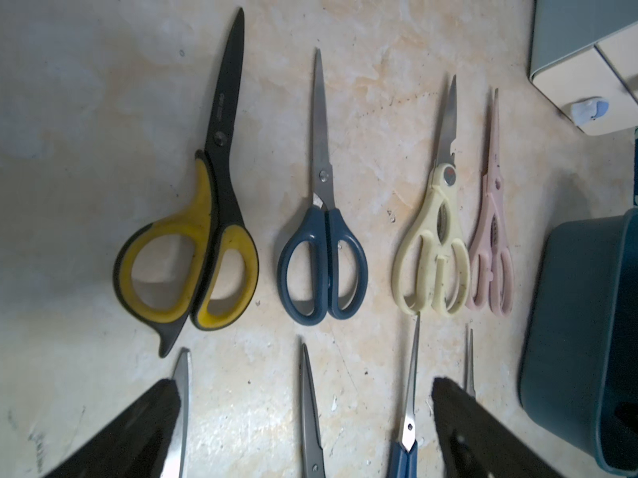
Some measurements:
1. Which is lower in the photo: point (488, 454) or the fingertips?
Point (488, 454).
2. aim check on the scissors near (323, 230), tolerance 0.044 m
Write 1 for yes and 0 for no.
1
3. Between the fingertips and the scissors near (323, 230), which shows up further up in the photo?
The scissors near (323, 230).
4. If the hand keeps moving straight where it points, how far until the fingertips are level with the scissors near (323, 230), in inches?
3.7 in.
